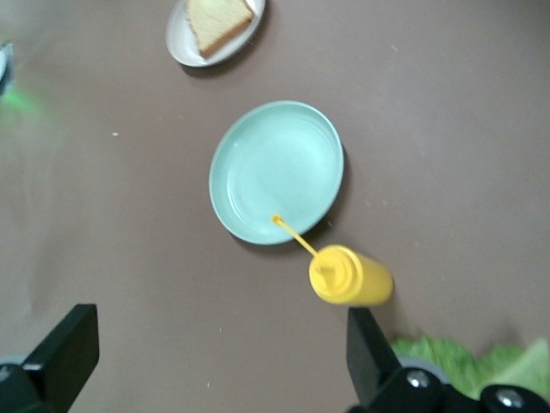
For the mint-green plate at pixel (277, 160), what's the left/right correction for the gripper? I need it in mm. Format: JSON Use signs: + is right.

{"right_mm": 47}

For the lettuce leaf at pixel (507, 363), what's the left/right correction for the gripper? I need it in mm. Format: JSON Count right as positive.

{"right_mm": 240}

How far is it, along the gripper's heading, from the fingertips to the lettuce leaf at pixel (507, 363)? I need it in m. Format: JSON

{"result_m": 0.198}

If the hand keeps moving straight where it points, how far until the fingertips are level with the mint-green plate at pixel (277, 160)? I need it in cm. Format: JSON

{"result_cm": 43.3}

